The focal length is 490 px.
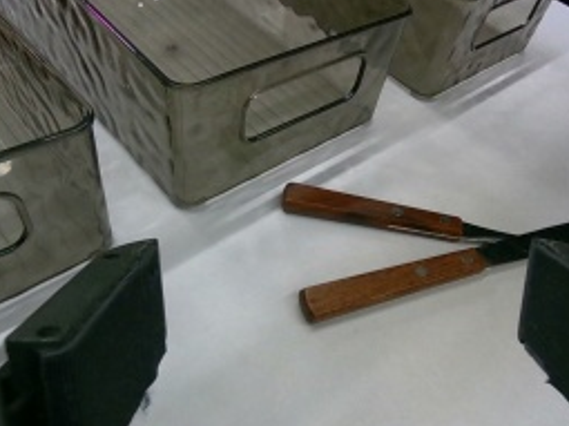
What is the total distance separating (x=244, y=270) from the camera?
0.234 m

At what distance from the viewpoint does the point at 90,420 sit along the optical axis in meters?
0.067

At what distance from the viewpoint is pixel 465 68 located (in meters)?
0.355

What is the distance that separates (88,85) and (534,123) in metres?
0.301

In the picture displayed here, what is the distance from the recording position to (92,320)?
6.9cm

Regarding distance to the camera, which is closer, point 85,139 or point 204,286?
point 85,139

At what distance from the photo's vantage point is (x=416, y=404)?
0.656 ft

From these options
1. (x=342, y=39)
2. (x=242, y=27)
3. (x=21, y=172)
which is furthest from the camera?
(x=242, y=27)

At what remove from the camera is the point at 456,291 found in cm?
24.1

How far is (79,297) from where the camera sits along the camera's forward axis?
7.4 centimetres

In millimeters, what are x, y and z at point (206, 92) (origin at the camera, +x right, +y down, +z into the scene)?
(-32, -50, 204)

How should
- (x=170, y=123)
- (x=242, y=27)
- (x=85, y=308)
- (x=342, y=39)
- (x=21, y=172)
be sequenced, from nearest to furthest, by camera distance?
(x=85, y=308) → (x=21, y=172) → (x=170, y=123) → (x=342, y=39) → (x=242, y=27)

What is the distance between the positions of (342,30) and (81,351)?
0.947ft

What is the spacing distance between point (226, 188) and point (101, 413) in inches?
7.69

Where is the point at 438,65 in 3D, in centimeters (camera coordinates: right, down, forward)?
(10.5, -10.0, 32.8)

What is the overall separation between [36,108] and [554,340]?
0.235 metres

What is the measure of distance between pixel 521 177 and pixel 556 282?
0.827 ft

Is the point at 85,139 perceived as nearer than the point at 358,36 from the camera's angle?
Yes

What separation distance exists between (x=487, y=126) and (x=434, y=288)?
0.510 feet

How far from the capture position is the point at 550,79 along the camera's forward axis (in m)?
0.393

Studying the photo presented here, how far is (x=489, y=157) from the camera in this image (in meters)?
0.316

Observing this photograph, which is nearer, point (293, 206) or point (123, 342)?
point (123, 342)

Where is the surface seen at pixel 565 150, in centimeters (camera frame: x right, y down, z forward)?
(19.8, -4.4, 33.2)
